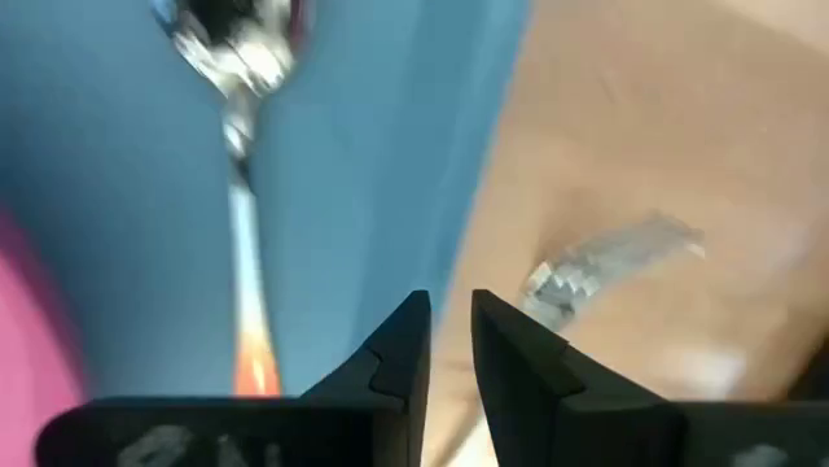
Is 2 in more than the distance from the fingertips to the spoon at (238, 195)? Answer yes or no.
No.

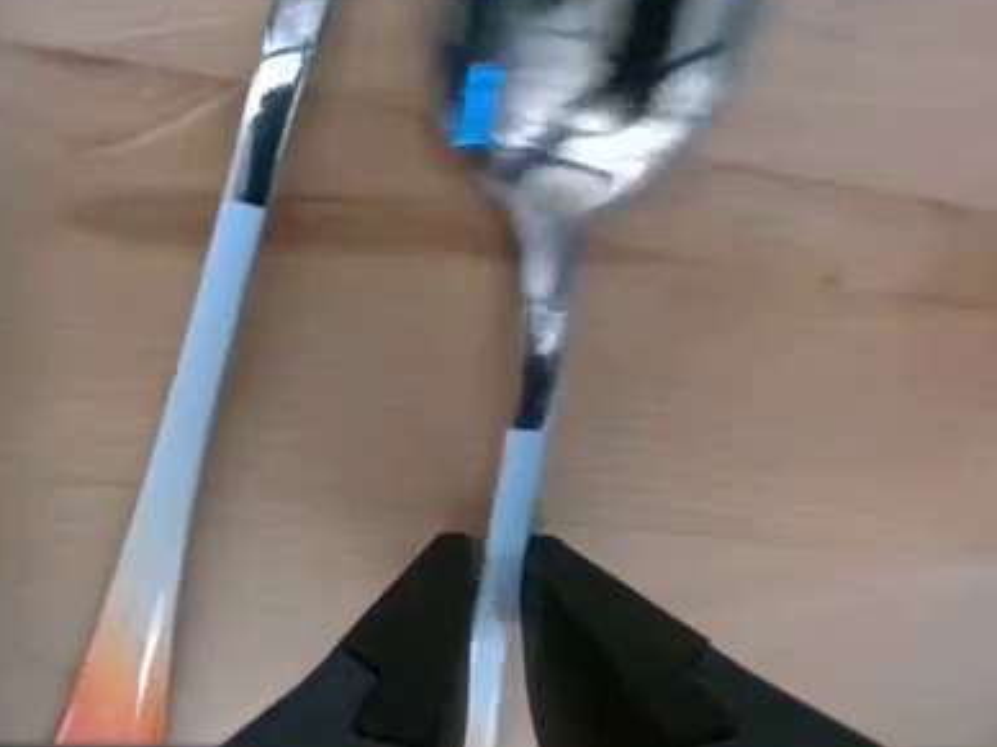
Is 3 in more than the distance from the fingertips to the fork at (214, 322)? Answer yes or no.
Yes.

